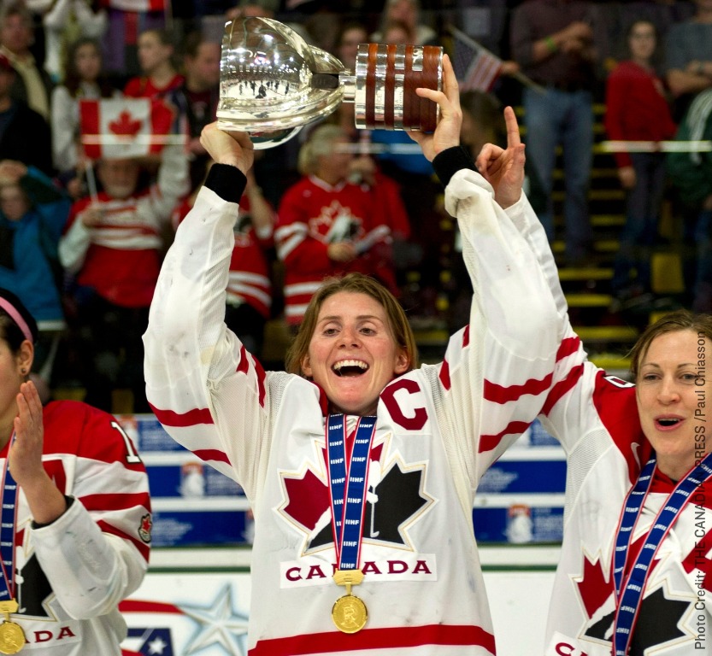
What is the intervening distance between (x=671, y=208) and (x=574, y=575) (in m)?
4.31

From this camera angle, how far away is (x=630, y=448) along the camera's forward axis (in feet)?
12.9

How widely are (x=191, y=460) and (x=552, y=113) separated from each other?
204cm

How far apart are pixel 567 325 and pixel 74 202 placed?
450 cm

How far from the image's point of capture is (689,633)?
3574 mm

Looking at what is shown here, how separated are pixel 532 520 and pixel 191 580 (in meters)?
1.30

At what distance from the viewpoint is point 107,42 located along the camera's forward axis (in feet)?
28.2

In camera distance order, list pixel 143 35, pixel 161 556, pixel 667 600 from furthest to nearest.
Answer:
pixel 143 35 → pixel 161 556 → pixel 667 600

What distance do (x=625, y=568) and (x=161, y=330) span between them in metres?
0.91

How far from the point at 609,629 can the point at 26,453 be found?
3.52 feet

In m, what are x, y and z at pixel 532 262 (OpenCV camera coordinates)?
(0.31, -0.12, 3.78)

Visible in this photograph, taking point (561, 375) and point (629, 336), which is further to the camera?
point (629, 336)

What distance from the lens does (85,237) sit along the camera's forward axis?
326 inches

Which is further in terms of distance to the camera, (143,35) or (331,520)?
(143,35)

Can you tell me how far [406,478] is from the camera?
3805 mm

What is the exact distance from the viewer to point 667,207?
8047 mm

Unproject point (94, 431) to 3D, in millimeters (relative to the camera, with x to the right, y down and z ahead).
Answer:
(-529, 210, 4344)

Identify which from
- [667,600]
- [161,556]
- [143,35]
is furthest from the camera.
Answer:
[143,35]

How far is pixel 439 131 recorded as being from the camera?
3975mm

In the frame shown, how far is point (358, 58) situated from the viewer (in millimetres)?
3879

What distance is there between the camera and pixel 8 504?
4137 mm

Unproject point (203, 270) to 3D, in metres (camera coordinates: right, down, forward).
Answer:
(-0.27, -0.10, 3.84)

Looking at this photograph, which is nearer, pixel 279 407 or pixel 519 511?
pixel 279 407
